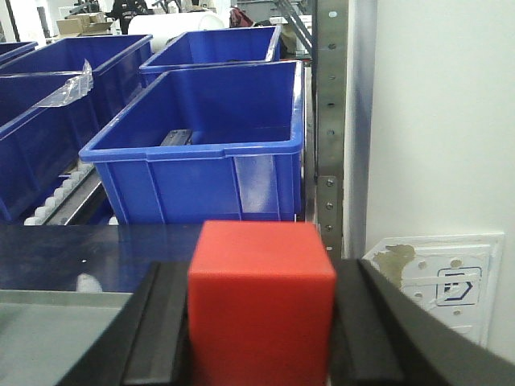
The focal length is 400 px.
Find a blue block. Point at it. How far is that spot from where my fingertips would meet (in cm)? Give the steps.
Where the fingertips would meet: pixel (258, 279), depth ≈ 12.0 cm
Blue block: pixel (238, 172), depth ≈ 61.2 cm
Ahead = object depth − fingertip depth = 61.2 − 12.0 = 49.2 cm
Right of the fingertips ≈ -3.0 cm
Down from the fingertips ≈ -4.1 cm
Distance = √(ahead² + right² + down²) = √(49.2² + (-3.0)² + (-4.1)²) = 49.5 cm
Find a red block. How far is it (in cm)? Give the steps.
Pixel: (263, 277)
Edges: (188, 303), (332, 303)
Apparent span = 332 − 188 = 144 px
Real span ≈ 3.1 cm
Distance from the camera = focal length × real span ÷ apparent span = 400 × 3.1 ÷ 144 = 8.6 cm
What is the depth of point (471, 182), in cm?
77.9
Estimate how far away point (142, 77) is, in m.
1.033
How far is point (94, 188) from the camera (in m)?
0.806
